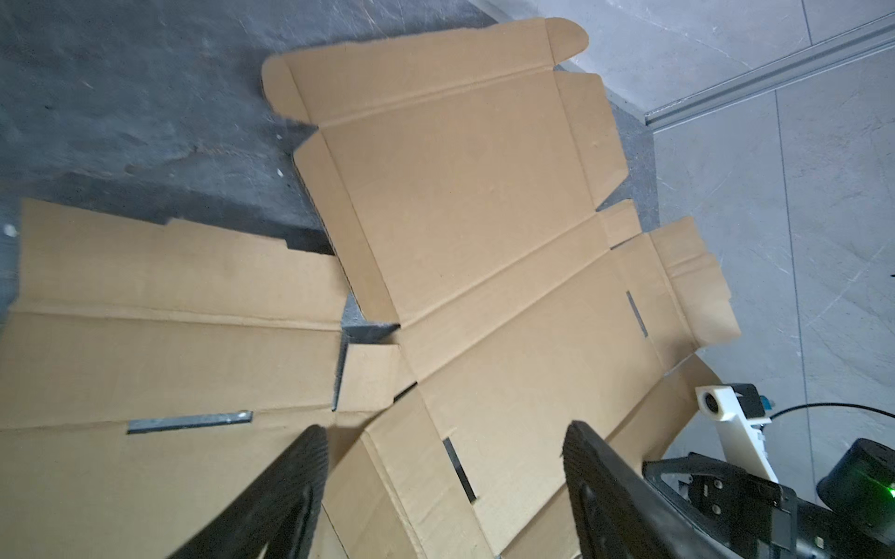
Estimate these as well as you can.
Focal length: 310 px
The blank near (x=484, y=218): how far in front of the fingers, along the direction the hand points? About 8.7 inches, forward only.
The gripper must shift which way to line up with the blank near (x=484, y=218), left or right? Pretty sure it's right.
